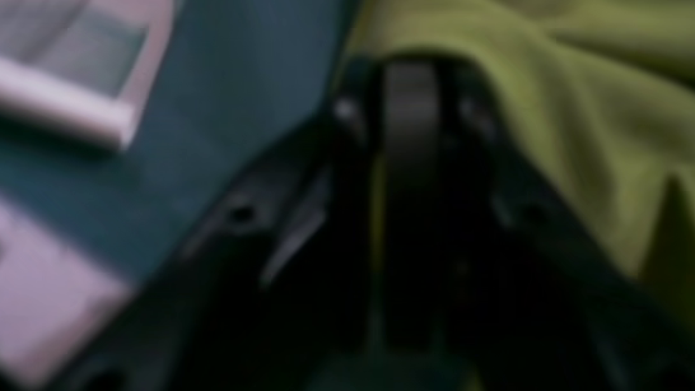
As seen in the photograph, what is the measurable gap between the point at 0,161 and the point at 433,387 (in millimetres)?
189

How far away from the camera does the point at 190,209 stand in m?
0.27

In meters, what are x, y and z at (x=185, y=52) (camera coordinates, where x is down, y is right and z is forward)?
(-0.058, -0.064, 0.283)

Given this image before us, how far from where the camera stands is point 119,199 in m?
0.28

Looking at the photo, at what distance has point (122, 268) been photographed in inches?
10.66

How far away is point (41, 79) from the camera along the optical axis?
27.4 centimetres

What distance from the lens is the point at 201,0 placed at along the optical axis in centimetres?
28.6

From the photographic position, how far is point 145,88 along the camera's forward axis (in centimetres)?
28.1

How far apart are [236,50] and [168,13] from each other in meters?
0.03

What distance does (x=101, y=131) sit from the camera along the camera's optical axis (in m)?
0.27

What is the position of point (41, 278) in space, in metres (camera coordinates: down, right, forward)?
(0.029, -0.109, 0.259)

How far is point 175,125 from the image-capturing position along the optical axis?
0.912ft

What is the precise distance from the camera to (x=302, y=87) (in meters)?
0.27

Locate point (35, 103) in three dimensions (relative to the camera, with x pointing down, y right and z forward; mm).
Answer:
(-35, -118, 273)
